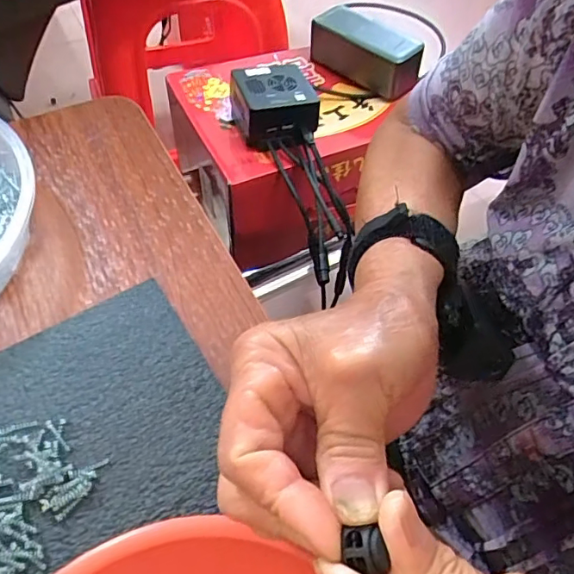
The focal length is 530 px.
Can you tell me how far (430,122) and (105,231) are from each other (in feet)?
0.767

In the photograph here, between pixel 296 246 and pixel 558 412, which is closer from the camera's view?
pixel 558 412

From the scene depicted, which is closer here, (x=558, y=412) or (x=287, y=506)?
(x=287, y=506)

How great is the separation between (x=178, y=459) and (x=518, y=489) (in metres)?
0.202

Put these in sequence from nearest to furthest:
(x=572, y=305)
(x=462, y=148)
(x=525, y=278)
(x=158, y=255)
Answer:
(x=572, y=305) → (x=525, y=278) → (x=462, y=148) → (x=158, y=255)

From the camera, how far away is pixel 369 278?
243 mm

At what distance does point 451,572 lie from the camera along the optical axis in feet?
0.537

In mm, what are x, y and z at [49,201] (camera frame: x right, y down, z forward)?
(-177, -64, 392)

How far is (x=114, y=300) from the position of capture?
1.063ft

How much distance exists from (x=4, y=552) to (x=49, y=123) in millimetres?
324

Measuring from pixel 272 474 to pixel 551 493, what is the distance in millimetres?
205

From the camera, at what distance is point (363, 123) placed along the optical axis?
1.883 ft

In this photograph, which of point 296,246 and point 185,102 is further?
point 296,246

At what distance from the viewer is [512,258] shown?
0.292 m

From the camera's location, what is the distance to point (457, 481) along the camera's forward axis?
1.158ft

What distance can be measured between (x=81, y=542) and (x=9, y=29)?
68.5 cm

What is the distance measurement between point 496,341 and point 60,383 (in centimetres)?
26.2

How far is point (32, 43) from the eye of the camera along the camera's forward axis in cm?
73.2

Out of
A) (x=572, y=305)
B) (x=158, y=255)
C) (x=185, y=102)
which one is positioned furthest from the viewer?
(x=185, y=102)

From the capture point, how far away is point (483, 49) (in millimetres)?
283

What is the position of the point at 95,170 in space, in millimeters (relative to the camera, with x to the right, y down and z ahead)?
(-150, -92, 412)

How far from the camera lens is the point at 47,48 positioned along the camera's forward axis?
1.228 meters

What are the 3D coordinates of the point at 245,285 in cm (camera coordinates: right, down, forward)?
(-2.8, -0.1, 35.4)
